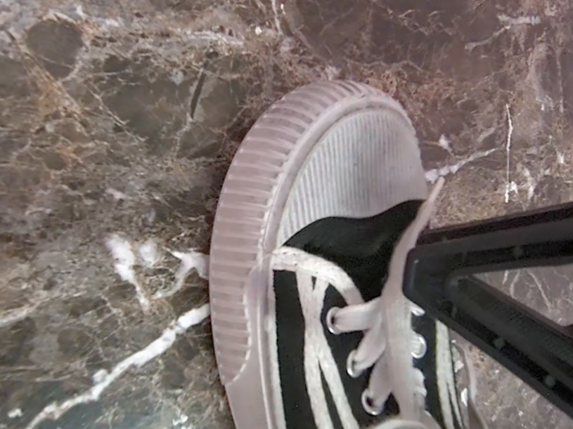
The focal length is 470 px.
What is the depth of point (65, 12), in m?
0.152
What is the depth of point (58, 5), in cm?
15.1
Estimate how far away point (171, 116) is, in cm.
17.2
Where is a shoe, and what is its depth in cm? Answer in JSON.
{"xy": [356, 416], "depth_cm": 16.4}
